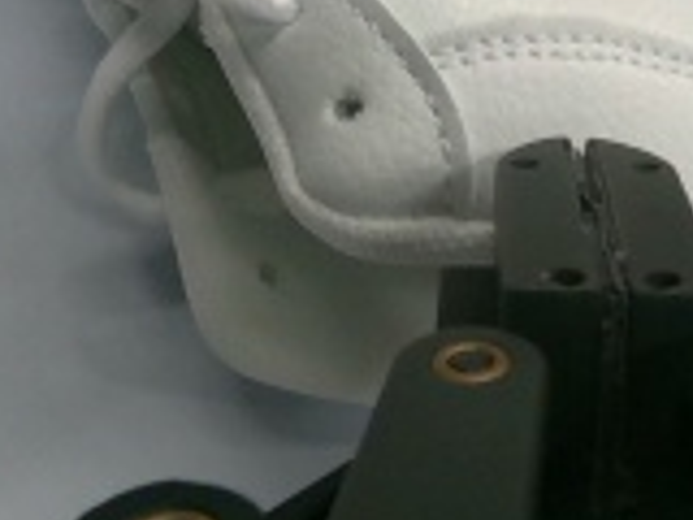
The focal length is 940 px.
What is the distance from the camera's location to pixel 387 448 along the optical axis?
67 millimetres

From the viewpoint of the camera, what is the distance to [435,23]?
10.9 cm

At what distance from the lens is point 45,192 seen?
0.173 meters

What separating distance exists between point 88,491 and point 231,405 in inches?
1.02

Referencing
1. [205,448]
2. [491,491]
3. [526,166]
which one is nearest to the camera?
[491,491]

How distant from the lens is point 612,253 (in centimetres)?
8.6

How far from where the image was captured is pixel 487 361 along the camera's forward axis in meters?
0.077

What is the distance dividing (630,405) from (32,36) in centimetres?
14.8

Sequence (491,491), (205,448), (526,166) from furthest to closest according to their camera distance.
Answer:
1. (205,448)
2. (526,166)
3. (491,491)

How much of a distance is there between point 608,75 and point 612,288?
40mm

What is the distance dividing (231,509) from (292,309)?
0.207 feet

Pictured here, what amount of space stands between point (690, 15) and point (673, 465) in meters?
0.065

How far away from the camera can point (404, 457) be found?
2.60 inches

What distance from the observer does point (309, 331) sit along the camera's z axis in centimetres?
12.8

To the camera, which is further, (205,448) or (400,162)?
(205,448)

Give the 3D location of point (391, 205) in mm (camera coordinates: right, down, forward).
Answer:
(6, -6, 108)

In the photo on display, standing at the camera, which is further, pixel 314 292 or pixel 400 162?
pixel 314 292

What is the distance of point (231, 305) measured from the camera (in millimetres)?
130

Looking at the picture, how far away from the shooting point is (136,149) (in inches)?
7.21

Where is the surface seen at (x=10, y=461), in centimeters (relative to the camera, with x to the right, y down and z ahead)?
(-4.7, 2.9, 14.8)

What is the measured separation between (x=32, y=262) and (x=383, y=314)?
0.228 feet

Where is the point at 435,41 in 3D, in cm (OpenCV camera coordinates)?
(1.1, -2.5, 10.8)
